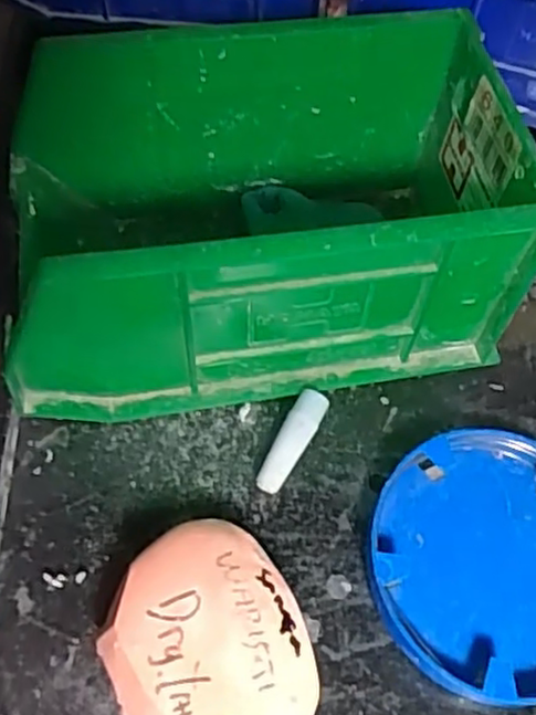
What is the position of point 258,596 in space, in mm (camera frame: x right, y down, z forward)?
(-3, 66, 214)

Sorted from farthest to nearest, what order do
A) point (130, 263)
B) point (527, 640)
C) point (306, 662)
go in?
point (527, 640), point (306, 662), point (130, 263)

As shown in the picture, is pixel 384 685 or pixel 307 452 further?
pixel 307 452

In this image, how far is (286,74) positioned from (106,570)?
177 mm

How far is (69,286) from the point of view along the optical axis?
19.3 centimetres

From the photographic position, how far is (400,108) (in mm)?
276

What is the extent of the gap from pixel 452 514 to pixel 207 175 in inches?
6.19

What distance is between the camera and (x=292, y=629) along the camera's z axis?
0.212m

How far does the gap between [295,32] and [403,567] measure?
17.7 cm

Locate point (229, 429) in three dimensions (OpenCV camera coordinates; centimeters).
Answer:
(-1.4, 2.5, 26.8)

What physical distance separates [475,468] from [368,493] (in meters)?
0.039

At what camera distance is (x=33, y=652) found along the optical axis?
23.0cm

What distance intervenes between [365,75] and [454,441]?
0.135 meters

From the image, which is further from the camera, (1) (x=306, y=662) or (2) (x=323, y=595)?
(2) (x=323, y=595)

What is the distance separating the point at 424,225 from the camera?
0.647ft

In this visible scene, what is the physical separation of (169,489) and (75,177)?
0.122 metres

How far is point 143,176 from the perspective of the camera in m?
0.283

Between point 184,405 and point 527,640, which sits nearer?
point 527,640

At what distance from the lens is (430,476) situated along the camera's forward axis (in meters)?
0.256

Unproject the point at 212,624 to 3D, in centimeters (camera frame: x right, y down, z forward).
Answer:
(-1.5, 7.2, 20.8)

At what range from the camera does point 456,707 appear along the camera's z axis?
0.225m

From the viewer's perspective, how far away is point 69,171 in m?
0.276

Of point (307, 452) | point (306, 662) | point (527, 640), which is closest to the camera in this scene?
point (306, 662)
